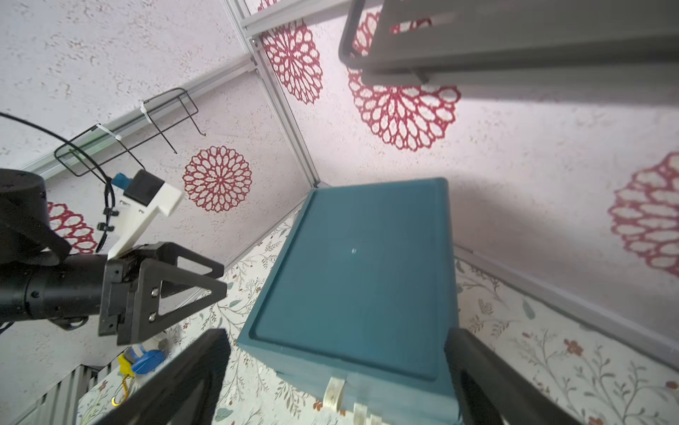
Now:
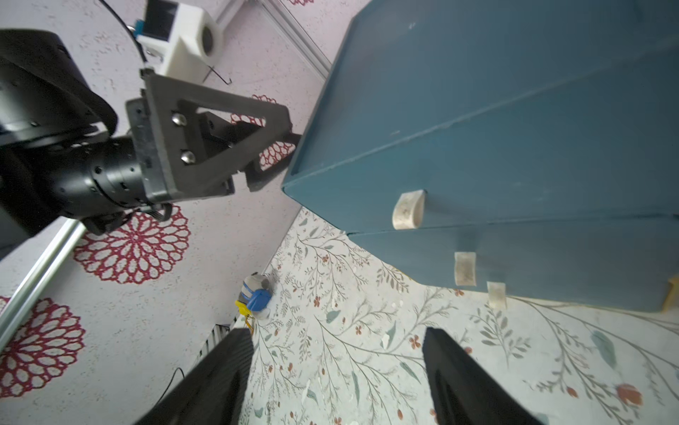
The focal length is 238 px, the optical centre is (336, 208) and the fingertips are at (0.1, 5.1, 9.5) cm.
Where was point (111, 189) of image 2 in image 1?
[40, 310]
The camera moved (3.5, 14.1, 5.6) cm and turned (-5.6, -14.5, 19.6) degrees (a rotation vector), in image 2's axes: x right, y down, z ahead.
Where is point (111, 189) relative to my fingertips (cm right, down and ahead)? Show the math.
Same point in image 1: (40, 310)
Lens distortion: small
Without the rotation = (40, 310) rotated by (5.6, 14.5, -19.6) degrees = (199, 328)
Parallax in y = 328 - 189 = 139 px
Pixels from centre = 328 - 208 = 120 px
Depth = (focal length × move down - pixels from centre × move ahead) / parallax = (238 × 14.1 - 120 × 5.6) / 139 = (3355.8 - 672) / 139 = 2683.8 / 139 = 19.3 cm
Right of the camera ≈ -18.4 cm
Down from the camera ≈ -1.4 cm
From the fingertips = (right, down, depth) - fingertips = (-18.4, -1.4, 19.3) - (0.1, 5.1, 9.5) = (-18.5, -6.5, 9.8) cm
Between the fingers? no
